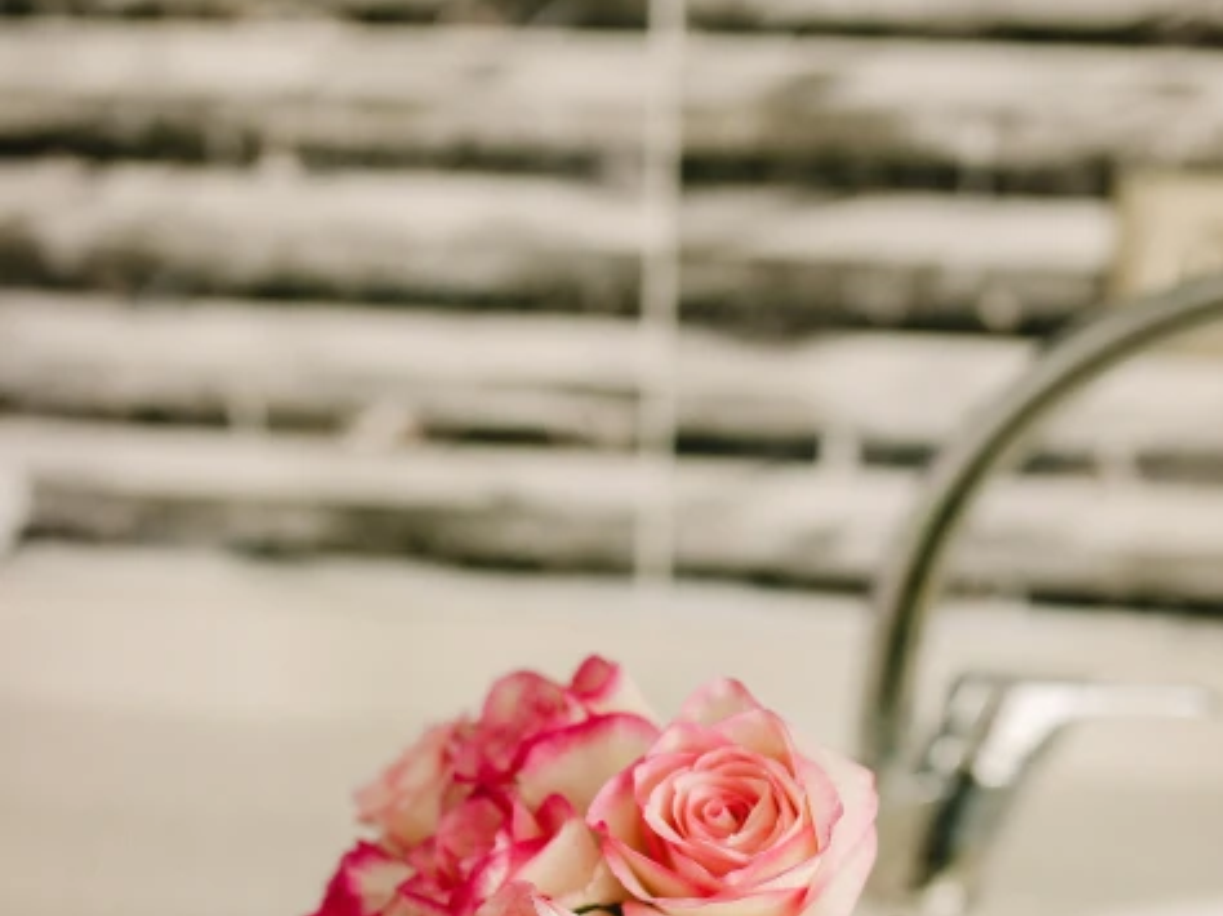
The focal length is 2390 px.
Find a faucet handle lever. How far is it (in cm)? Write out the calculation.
Location: (1002, 757)
Opposite edges: (886, 837), (1195, 685)
Size in pixels = sqrt((1195 - 886)^2 + (837 - 685)^2) = 344 px
Physical size: about 10.8 cm
Distance from the camera = focal length * physical size / size in pixels = 2390 * 10.8 / 344 = 75.0 cm
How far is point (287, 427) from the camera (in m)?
0.951
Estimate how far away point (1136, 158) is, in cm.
87.3
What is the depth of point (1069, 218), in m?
0.884
